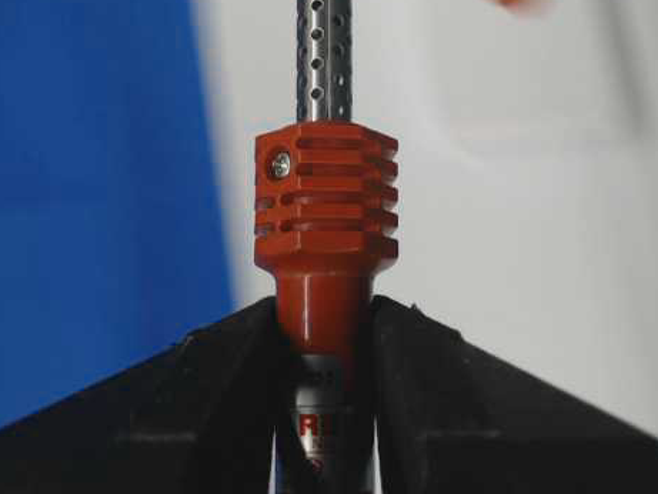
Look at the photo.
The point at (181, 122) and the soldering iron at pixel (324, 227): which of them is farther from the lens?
The point at (181, 122) sits farther back.
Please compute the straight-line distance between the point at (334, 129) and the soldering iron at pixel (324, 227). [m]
0.016 m or so.
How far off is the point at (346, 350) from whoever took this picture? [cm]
Close to 14.5 cm.
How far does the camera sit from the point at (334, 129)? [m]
Estimated at 0.147 m.
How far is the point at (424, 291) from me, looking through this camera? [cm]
I'd estimate 30.7 cm.
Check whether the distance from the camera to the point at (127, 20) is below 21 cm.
No
